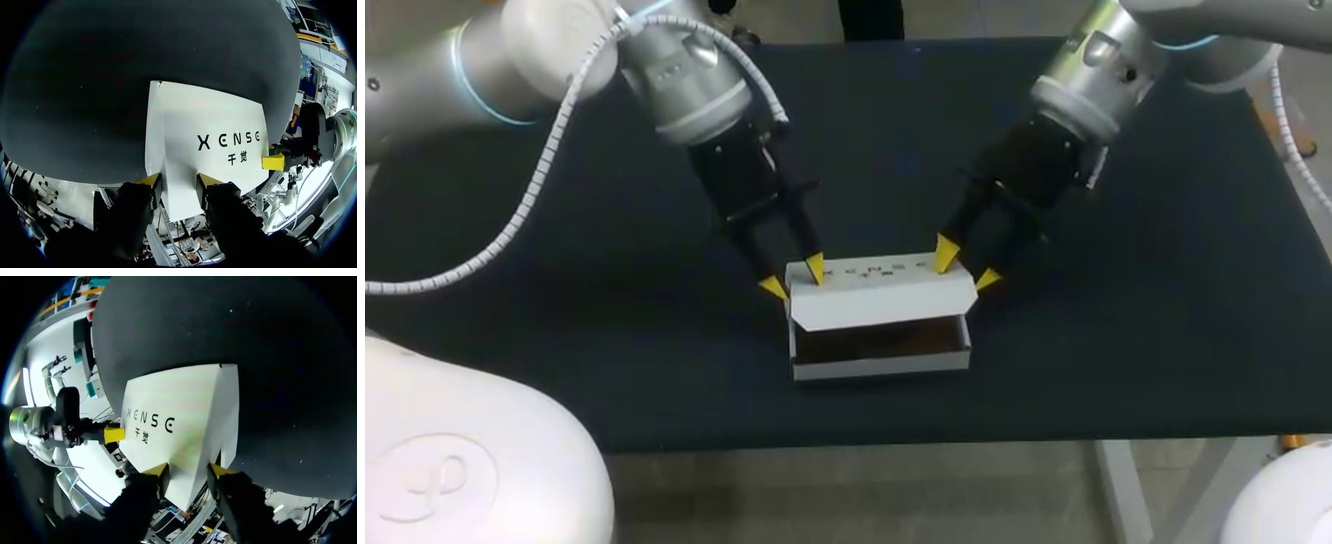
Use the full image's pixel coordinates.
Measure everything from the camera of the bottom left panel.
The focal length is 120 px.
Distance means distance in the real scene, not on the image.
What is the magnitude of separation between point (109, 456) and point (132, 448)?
11.340 ft

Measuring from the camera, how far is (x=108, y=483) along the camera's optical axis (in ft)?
7.88

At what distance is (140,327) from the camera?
16.2 cm

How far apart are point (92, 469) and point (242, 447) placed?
133.77 inches

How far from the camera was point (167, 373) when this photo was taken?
121 mm

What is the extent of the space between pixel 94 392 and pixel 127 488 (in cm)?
283.9

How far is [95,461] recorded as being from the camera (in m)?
2.19

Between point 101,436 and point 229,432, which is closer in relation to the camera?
point 229,432

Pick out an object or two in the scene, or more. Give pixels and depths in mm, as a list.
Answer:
- lid [179,427]: 106 mm

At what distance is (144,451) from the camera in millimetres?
144

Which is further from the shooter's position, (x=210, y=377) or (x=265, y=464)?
(x=265, y=464)

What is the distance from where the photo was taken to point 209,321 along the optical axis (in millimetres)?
98

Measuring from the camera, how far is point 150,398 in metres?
0.14

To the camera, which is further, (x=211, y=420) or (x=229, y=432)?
(x=229, y=432)

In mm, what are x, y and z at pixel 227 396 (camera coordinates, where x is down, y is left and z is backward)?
(-21, -39, -103)

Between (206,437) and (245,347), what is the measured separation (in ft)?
0.33

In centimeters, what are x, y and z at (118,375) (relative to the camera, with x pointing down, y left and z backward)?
(-14.4, 22.8, -32.6)

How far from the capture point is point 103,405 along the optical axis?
7.865ft
